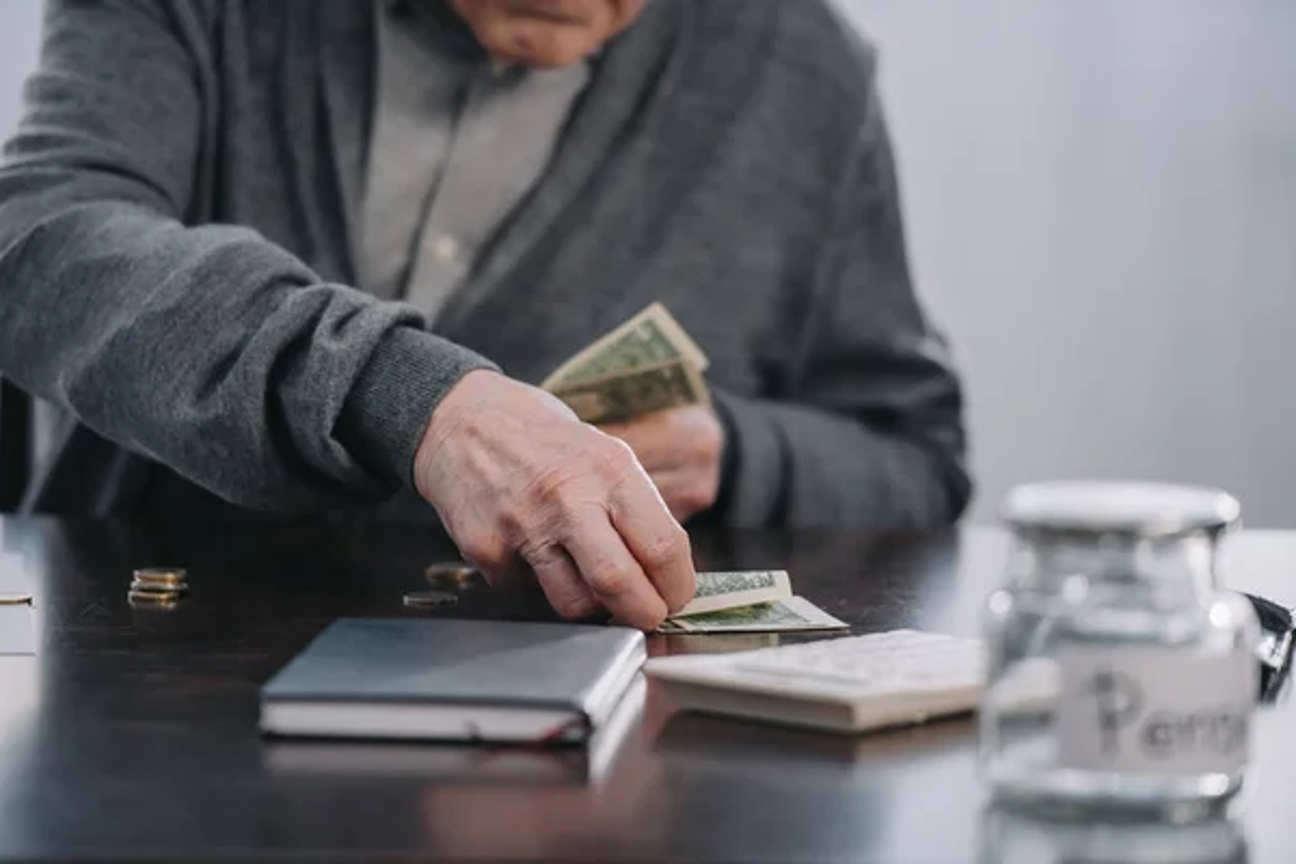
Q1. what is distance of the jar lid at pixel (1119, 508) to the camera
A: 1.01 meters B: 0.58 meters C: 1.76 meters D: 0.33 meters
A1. A

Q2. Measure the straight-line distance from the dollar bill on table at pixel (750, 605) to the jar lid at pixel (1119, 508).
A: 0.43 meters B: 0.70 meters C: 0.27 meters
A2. A

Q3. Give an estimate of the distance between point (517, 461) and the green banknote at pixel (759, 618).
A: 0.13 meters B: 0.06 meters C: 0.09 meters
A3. A

